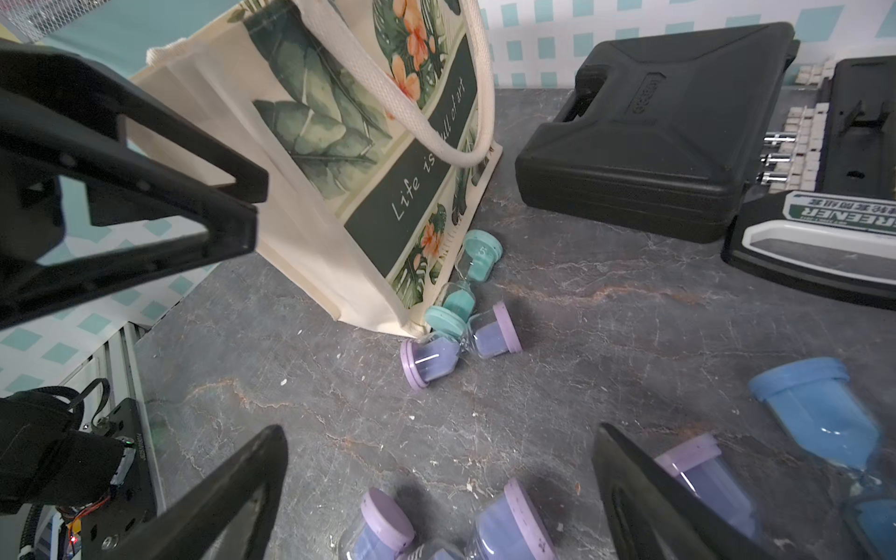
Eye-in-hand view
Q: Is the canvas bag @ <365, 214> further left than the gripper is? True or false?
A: True
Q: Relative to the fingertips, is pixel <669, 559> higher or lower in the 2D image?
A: In the 2D image, pixel <669, 559> appears lower than the fingertips.
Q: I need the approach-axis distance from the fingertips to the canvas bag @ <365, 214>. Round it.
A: Around 0.17 metres forward.
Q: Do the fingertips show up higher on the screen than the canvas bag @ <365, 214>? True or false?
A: False.
